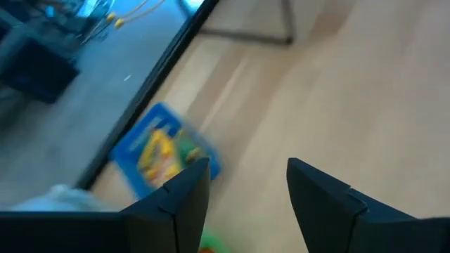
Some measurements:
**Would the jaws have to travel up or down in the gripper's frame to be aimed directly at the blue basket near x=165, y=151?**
down

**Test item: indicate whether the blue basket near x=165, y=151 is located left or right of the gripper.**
left

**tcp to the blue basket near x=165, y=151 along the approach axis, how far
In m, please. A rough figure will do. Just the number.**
0.21

